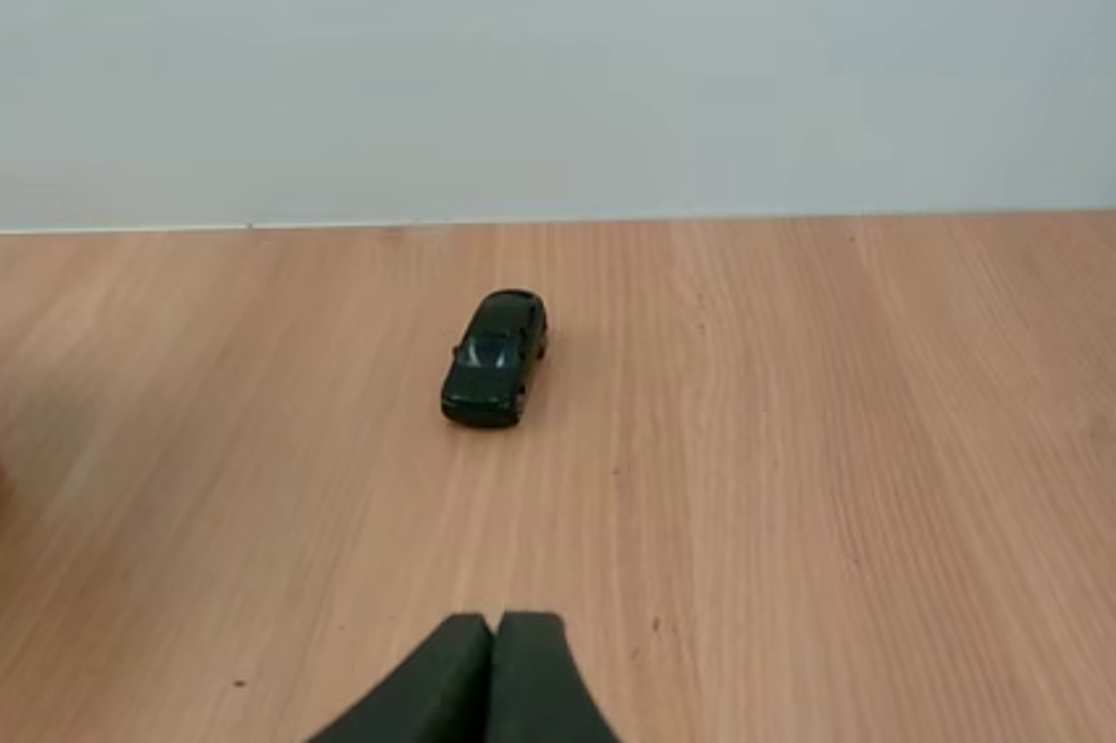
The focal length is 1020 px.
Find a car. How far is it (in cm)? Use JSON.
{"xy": [484, 395], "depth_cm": 35.1}
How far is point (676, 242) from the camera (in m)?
0.467
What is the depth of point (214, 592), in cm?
29.7
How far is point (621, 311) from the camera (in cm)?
41.8
